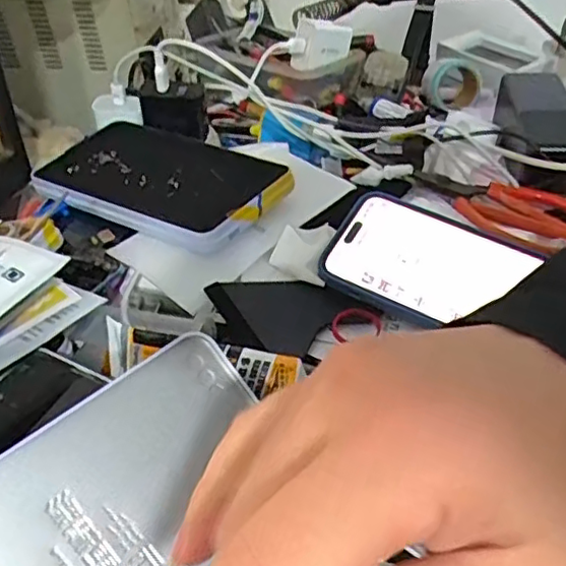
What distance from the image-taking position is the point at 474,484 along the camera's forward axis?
113mm

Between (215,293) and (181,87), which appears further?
(181,87)

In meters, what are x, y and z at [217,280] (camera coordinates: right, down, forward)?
(-0.042, -0.001, 0.409)

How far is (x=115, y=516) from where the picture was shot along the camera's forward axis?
26.9cm

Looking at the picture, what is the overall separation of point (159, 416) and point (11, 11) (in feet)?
1.551

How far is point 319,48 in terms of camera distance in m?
0.632

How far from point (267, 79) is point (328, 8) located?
0.153 m

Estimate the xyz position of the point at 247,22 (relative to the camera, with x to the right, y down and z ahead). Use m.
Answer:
(-0.039, -0.296, 0.742)

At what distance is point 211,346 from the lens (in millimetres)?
308

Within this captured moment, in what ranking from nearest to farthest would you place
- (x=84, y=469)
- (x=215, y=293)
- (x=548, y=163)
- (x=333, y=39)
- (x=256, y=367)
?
(x=84, y=469), (x=256, y=367), (x=215, y=293), (x=548, y=163), (x=333, y=39)

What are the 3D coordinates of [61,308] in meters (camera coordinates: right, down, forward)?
(-0.123, 0.015, 0.358)

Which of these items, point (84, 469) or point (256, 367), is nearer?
point (84, 469)

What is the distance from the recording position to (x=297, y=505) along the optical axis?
116mm

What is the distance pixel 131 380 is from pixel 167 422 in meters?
0.025

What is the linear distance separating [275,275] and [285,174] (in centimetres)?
8.0

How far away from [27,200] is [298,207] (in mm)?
214

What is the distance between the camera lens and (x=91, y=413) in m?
0.281

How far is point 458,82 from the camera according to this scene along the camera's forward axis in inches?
26.36

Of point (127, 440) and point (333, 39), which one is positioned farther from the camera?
point (333, 39)

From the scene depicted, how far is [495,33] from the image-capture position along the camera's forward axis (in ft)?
2.418

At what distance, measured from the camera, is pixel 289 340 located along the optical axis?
0.388 meters

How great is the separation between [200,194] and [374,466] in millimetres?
369

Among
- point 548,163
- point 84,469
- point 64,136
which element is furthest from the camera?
point 64,136
